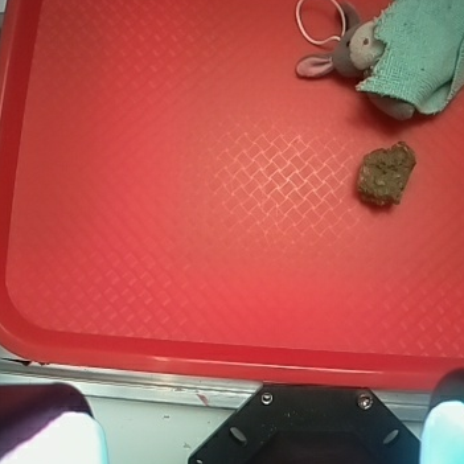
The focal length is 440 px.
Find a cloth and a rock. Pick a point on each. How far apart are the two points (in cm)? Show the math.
Cloth: at (443, 36), depth ≈ 26.0 cm
Rock: at (386, 175), depth ≈ 26.3 cm
Gap in the image plane ≈ 9.4 cm
Depth gap = 26.3 - 26.0 = 0.3 cm
Total distance = sqrt(gap in the image plane^2 + depth gap^2) = sqrt(9.4^2 + 0.3^2) = 9.4 cm
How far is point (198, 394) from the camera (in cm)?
28.0
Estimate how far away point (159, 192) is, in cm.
28.8
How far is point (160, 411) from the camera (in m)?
0.282
